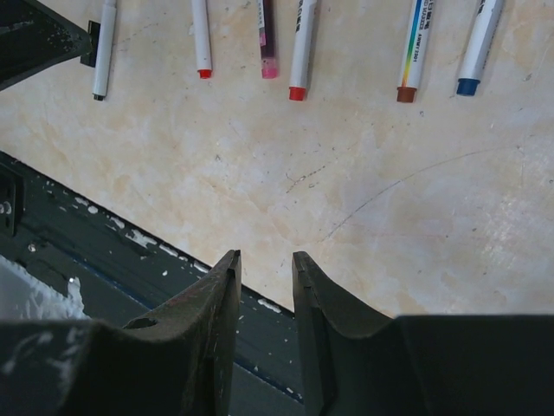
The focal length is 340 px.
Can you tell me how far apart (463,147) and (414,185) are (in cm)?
3.2

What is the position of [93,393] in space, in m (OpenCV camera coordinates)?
(-0.018, 0.018, 0.034)

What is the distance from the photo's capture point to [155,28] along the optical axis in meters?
0.247

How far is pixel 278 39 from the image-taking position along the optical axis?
0.698 ft

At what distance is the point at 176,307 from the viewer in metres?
0.088

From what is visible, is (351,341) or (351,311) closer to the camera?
(351,341)

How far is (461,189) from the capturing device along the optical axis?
0.619ft

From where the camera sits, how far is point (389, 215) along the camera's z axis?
0.680 ft

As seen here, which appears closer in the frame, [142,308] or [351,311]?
[351,311]

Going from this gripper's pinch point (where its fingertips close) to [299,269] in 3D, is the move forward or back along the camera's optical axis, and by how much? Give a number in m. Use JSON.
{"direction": "back", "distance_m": 0.027}

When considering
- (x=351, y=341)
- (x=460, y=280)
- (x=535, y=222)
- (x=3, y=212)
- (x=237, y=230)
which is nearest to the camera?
(x=351, y=341)

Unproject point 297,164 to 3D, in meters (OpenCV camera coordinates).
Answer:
(0.014, -0.031, 0.225)

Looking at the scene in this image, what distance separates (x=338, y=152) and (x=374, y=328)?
0.515 ft

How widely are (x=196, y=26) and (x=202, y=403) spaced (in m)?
0.231

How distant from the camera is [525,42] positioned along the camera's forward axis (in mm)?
165

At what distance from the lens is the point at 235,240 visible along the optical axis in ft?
0.841

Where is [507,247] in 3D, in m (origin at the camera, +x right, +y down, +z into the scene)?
(0.127, 0.020, 0.185)

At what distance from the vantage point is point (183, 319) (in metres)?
0.079

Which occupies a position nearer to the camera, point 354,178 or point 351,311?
point 351,311

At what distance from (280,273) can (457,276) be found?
0.115m

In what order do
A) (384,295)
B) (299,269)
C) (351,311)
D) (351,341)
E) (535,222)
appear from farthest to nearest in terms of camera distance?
(384,295) → (535,222) → (299,269) → (351,311) → (351,341)

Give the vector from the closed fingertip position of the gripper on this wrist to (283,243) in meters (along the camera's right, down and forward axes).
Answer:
(0.008, 0.003, 0.092)

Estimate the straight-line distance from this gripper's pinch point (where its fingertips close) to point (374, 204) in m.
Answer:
0.092

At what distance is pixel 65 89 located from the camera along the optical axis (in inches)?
11.71

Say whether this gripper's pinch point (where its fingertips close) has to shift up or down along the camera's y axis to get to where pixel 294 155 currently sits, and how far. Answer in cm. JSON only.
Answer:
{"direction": "up", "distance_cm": 5.7}

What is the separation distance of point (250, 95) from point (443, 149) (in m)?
0.126

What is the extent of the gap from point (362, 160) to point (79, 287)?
0.984 feet
